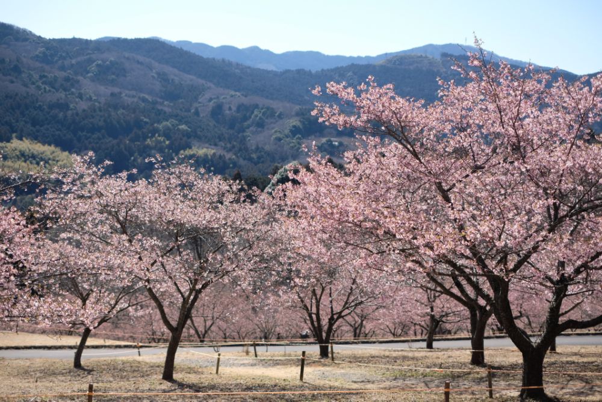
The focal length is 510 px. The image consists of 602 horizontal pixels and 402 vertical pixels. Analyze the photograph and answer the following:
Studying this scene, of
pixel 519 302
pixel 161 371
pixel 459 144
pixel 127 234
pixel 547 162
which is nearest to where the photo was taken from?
pixel 547 162

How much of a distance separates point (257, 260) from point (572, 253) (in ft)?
31.5

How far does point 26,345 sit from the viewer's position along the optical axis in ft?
103

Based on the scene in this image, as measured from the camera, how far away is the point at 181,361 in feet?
80.1

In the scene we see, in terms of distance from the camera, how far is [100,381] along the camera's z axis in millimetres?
17844

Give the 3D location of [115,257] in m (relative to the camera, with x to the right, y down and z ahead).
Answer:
(-5.34, 1.64, 14.61)

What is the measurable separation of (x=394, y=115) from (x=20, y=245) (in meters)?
9.83

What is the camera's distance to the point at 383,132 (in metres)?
12.1

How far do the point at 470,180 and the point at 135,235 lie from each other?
36.9 ft

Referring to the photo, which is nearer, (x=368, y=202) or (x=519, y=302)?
(x=368, y=202)

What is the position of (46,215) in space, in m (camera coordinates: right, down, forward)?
(-7.73, 0.45, 15.41)

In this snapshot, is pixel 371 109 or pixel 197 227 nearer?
pixel 371 109

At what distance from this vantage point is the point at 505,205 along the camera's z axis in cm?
1049

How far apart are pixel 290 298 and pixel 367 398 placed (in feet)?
41.9

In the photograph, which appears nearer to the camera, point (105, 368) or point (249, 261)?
point (249, 261)

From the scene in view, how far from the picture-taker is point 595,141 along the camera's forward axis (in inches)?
584

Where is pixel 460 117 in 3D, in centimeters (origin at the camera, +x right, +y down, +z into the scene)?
(424, -223, 1348)

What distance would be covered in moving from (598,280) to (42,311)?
40.1 ft

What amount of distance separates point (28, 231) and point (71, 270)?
3108mm

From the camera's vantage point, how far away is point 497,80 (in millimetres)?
12383

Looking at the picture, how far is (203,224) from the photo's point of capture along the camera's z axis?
56.9ft

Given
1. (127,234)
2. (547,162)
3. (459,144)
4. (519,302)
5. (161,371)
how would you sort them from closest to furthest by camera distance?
(547,162) < (459,144) < (127,234) < (161,371) < (519,302)

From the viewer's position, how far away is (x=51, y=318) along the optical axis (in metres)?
11.3
